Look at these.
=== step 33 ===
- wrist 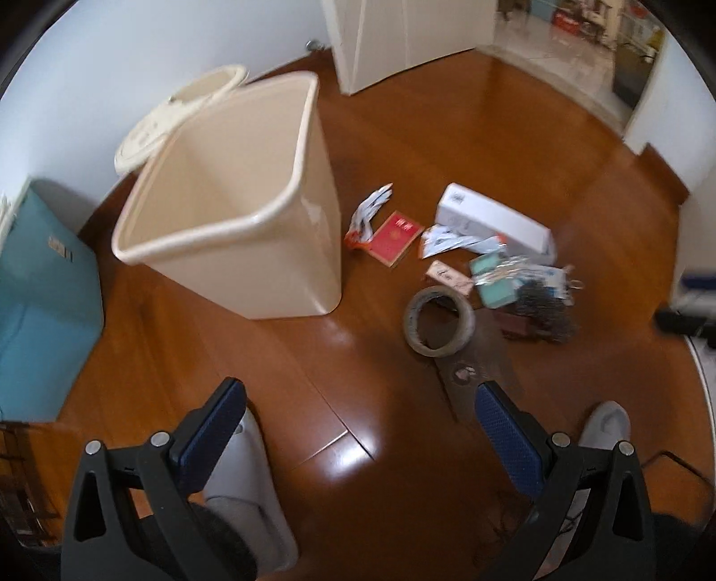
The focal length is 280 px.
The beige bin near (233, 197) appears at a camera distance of 38.1 centimetres.
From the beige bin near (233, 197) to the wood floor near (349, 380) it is 33.1 centimetres.
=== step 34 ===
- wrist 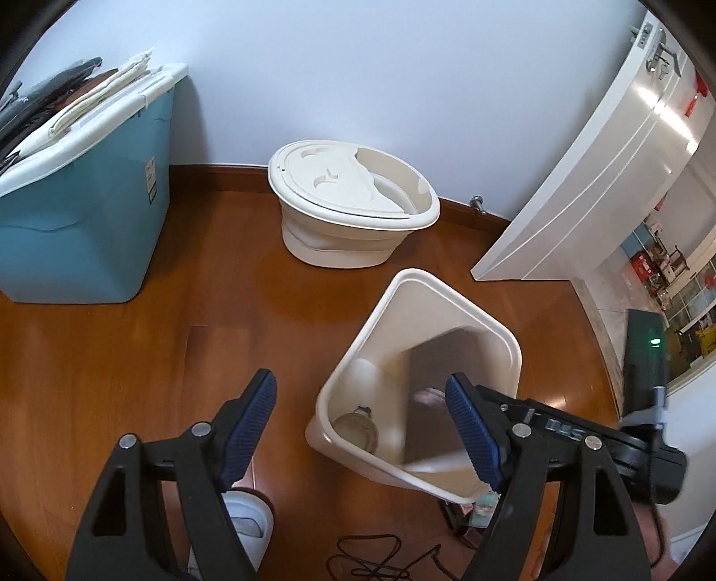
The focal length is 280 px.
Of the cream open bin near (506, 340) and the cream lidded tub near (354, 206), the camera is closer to the cream open bin.
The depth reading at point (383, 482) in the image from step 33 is 32.0 centimetres.
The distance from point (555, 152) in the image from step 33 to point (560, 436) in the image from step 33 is 71.0 centimetres.
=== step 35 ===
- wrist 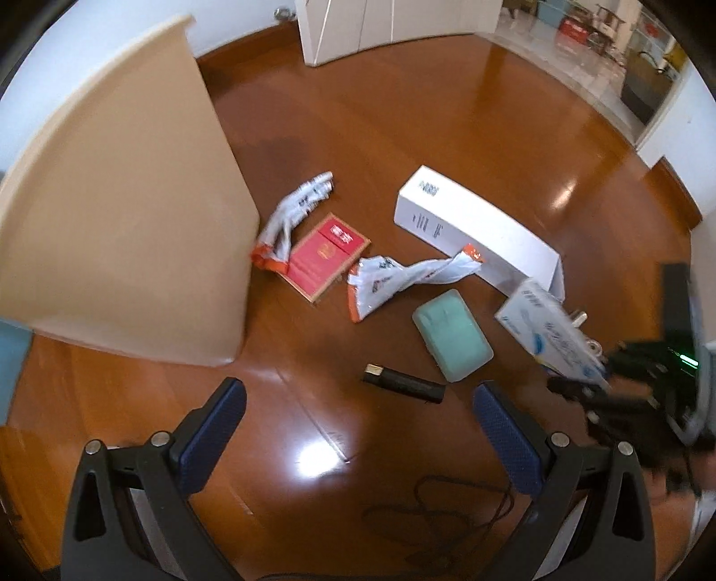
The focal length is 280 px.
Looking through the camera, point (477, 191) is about 31.5 centimetres away.
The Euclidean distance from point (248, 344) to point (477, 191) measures 33.2 centimetres.
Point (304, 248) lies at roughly 29.5 centimetres from the camera.
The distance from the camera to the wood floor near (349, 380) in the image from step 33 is 37.6 centimetres.
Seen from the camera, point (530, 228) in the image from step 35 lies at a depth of 29.8 centimetres.
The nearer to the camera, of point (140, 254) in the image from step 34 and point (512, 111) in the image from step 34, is point (140, 254) in the image from step 34.
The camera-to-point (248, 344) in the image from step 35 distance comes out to 26.8 centimetres.
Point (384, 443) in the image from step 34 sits 43.3 centimetres from the camera.
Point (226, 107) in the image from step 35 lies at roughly 40.7 centimetres from the camera.
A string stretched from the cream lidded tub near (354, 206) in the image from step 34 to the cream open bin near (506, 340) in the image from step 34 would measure 32.2 centimetres.
